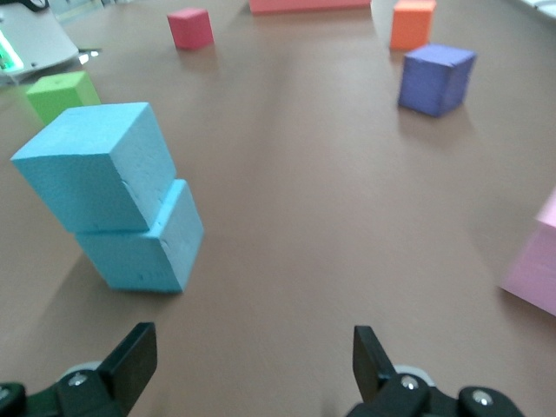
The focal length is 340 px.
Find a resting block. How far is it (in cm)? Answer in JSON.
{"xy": [99, 165], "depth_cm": 17.9}
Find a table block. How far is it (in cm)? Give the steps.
Location: (189, 23)
Endpoints: (172, 33), (210, 23)
Size in the image = sqrt((210 - 172)^2 + (33 - 23)^2) = 39 px
Actual size ≈ 8.2 cm
Distance = focal length * actual size / size in the image = 340 * 8.2 / 39 = 71.5 cm
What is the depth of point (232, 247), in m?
0.281
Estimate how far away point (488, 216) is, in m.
0.281
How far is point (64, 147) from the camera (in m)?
0.182
